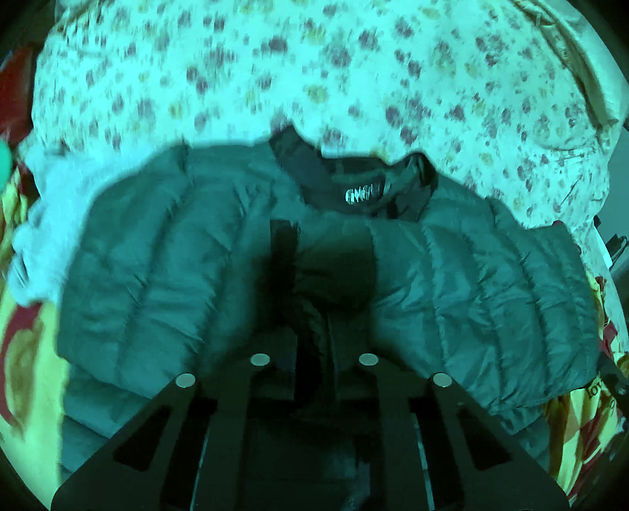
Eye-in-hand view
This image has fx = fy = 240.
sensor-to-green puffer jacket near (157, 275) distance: 132 millimetres
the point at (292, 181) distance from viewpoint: 204 millimetres
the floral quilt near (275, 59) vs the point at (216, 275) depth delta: 72 millimetres
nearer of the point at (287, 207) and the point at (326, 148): The point at (287, 207)
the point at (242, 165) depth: 197 millimetres
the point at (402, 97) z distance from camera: 236 millimetres
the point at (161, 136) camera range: 236 millimetres
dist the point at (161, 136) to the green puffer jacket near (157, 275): 215 millimetres
